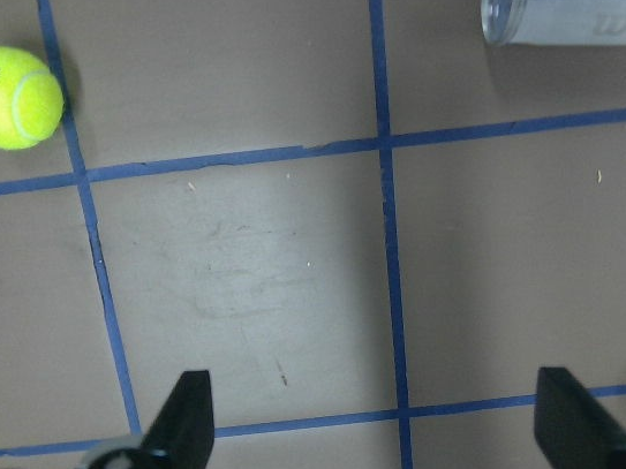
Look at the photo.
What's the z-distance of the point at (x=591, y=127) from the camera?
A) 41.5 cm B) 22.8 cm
A)
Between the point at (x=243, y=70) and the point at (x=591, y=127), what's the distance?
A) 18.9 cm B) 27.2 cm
B)
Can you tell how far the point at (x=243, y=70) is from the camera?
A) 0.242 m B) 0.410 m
B)
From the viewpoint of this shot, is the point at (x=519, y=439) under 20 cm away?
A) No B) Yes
A)
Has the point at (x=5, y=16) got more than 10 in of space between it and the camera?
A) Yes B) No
A)
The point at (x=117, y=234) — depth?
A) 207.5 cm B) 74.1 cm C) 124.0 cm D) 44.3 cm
D)
